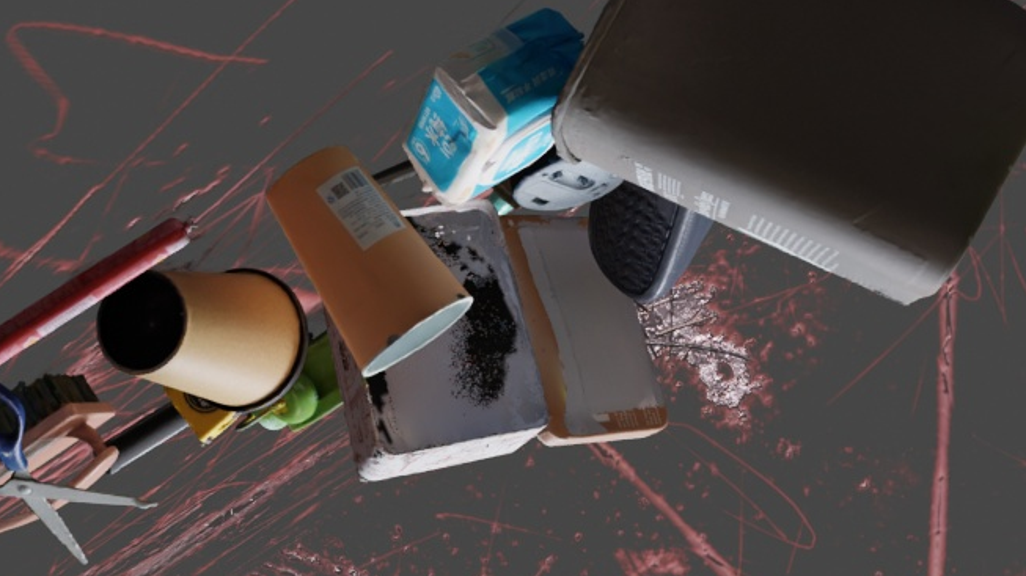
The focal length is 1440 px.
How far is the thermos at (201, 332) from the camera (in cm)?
87.9
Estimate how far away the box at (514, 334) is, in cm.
105.6
